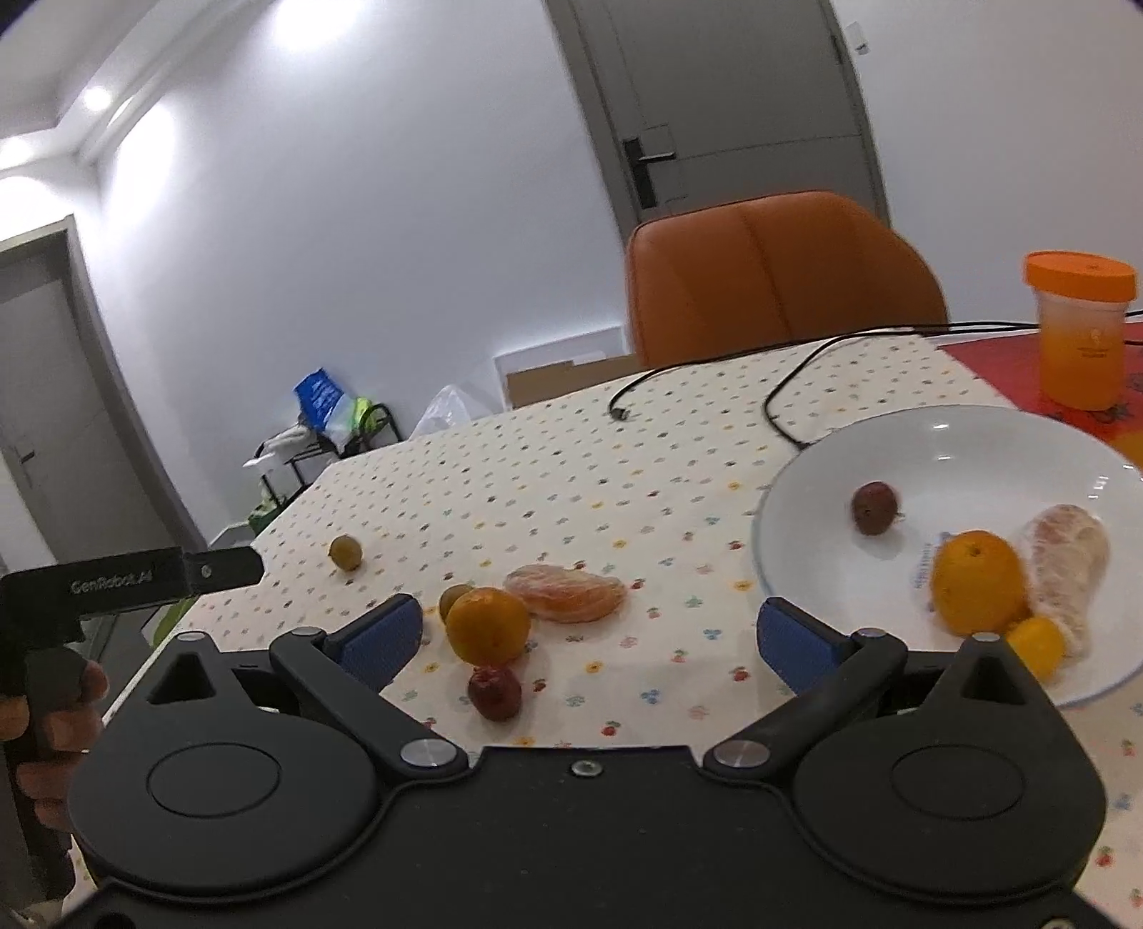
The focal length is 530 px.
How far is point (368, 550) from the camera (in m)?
0.387
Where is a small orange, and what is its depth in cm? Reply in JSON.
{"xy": [490, 624], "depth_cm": 23.2}
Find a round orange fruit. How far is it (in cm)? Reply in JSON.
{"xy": [978, 579], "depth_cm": 15.3}
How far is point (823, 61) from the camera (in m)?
1.172
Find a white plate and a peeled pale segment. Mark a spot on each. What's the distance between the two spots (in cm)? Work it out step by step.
White plate: at (962, 469), depth ~ 23.9 cm
Peeled pale segment: at (557, 594), depth ~ 25.3 cm
Gap in the image plane ~ 22.8 cm
Depth gap = 25.3 - 23.9 = 1.4 cm
Total distance = sqrt(gap in the image plane**2 + depth gap**2) = sqrt(22.8**2 + 1.4**2) = 22.8 cm
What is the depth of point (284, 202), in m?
1.582
